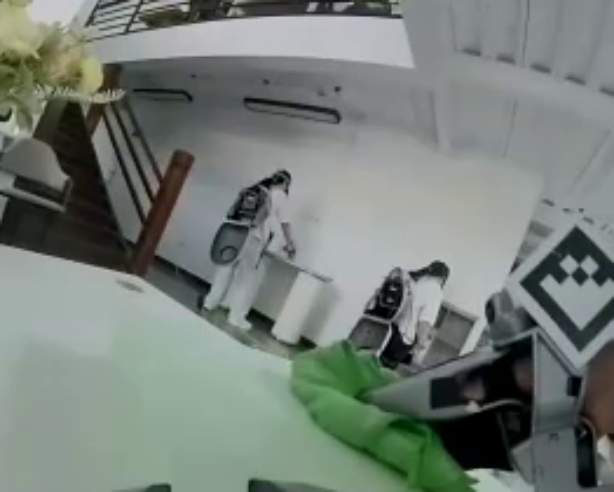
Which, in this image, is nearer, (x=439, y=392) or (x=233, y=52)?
(x=439, y=392)

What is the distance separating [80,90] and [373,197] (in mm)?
3591

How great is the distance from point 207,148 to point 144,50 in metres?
1.441

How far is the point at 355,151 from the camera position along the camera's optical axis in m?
3.955

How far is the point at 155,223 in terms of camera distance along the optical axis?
3.085 meters

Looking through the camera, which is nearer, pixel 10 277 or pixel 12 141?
pixel 10 277

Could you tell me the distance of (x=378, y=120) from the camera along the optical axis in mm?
3947

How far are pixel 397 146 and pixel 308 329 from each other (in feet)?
6.954

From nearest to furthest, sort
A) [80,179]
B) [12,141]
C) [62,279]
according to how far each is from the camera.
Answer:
[62,279]
[12,141]
[80,179]

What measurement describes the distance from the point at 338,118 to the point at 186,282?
248.2 centimetres

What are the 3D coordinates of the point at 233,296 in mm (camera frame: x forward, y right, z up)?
(3251, -683, -465)

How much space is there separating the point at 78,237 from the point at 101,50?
3.165 meters

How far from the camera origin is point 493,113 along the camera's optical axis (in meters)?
2.909

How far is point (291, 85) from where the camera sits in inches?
157.86

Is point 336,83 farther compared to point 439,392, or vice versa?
point 336,83

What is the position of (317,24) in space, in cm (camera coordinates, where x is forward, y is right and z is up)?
(295.4, 16.3, 189.7)

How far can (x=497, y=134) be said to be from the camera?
10.454 feet

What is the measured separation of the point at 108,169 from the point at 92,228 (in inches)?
47.12

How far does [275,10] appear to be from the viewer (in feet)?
11.628

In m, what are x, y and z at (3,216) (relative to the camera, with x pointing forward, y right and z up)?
(1.841, -1.987, 0.289)

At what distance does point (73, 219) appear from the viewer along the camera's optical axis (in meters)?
2.790

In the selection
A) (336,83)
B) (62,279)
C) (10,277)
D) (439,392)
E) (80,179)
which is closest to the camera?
(439,392)

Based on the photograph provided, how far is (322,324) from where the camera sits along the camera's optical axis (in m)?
3.633
